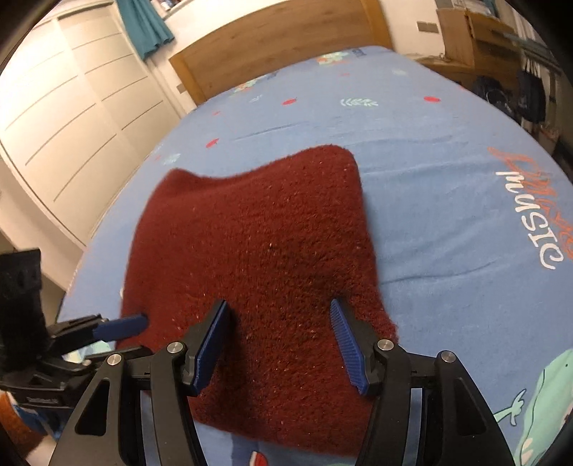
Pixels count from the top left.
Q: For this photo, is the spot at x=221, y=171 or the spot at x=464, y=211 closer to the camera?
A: spot at x=464, y=211
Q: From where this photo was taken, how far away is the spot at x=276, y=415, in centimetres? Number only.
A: 9.6
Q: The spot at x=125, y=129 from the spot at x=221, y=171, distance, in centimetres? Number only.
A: 149.2
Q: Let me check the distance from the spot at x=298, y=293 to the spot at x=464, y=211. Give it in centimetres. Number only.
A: 16.3
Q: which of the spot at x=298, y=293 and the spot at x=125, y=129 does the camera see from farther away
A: spot at x=125, y=129
